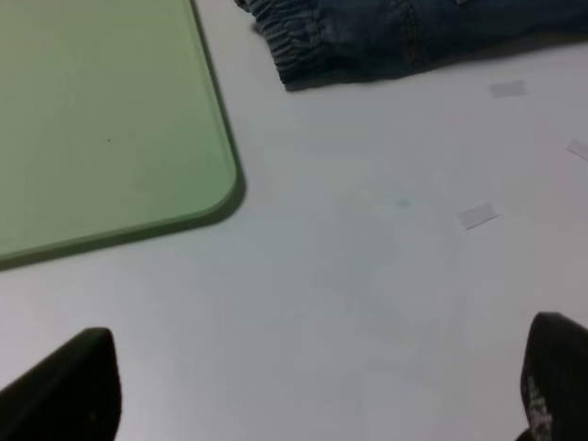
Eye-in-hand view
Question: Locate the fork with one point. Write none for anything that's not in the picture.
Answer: none

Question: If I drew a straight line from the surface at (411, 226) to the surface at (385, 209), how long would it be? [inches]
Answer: 0.9 in

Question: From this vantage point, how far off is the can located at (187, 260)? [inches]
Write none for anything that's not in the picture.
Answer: none

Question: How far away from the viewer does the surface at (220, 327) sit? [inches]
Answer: 14.0 in

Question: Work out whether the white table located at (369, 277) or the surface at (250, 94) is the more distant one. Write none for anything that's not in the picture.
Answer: the surface at (250, 94)

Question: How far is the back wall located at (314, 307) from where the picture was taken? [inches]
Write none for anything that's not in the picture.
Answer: none

